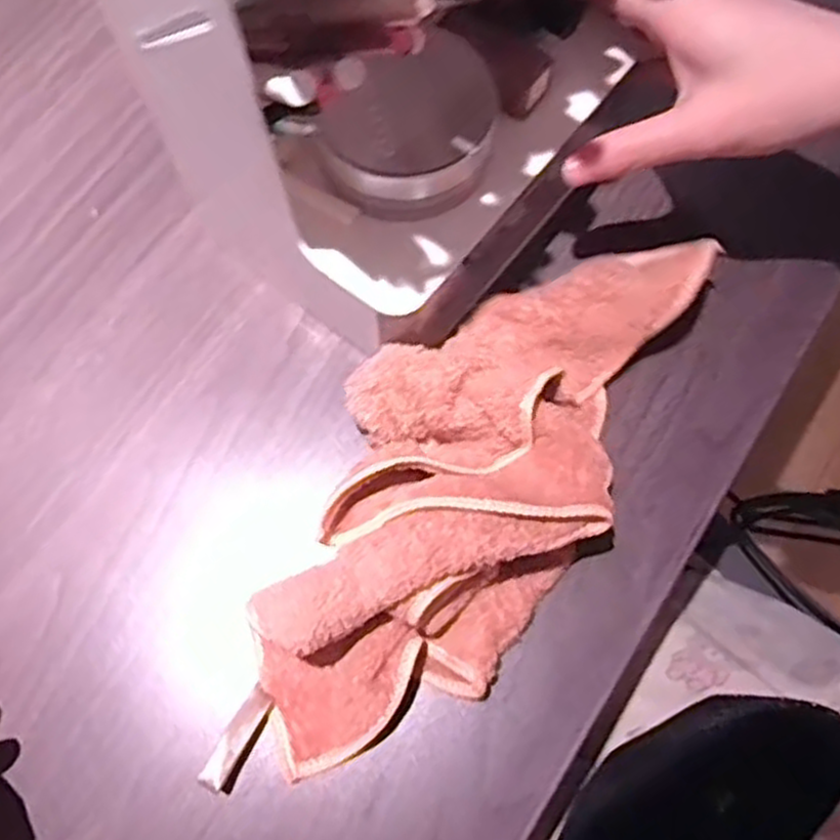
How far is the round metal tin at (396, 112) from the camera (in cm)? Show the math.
Edge pixels: (430, 30), (430, 217)
True span ~ 7.8 cm
Apparent span = 217 - 30 = 187 px
Focal length ~ 800 px
Distance = focal length * true span / apparent span = 800 * 7.8 / 187 = 33.4 cm
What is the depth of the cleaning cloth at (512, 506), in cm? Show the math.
Edge pixels: (715, 242), (292, 777)
True span ~ 28.4 cm
Apparent span = sqrt((715 - 292)**2 + (777 - 242)**2) = 682 px
Distance = focal length * true span / apparent span = 800 * 28.4 / 682 = 33.3 cm
